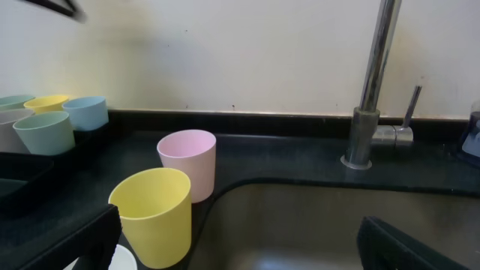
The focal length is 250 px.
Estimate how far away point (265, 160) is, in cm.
43.6
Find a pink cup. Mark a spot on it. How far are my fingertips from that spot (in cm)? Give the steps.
Where the fingertips would meet: pixel (239, 212), depth ≈ 9.9 cm
Pink cup: pixel (187, 165), depth ≈ 30.0 cm
Forward = object depth - fingertip depth = 30.0 - 9.9 = 20.1 cm
Right of the fingertips ≈ -6.2 cm
Down from the fingertips ≈ 0.4 cm
Total distance = √(forward² + right² + down²) = √(20.1² + (-6.2)² + 0.4²) = 21.0 cm
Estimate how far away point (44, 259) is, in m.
0.061
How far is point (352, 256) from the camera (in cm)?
42.7
